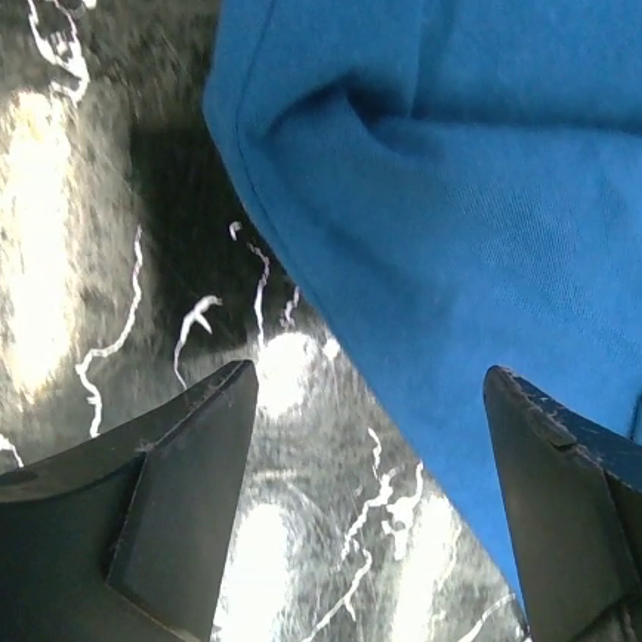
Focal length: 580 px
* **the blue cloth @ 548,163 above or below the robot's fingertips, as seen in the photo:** Above
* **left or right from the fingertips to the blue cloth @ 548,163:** Right
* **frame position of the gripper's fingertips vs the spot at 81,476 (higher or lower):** Higher
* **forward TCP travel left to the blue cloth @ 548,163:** 5.3 cm
